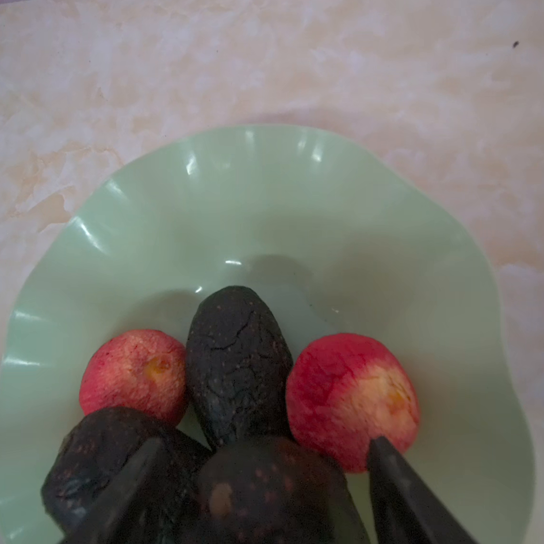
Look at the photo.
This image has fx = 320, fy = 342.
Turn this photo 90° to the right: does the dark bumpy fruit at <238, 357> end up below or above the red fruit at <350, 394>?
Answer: above
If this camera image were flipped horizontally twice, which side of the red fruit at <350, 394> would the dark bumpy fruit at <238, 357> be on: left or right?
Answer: left
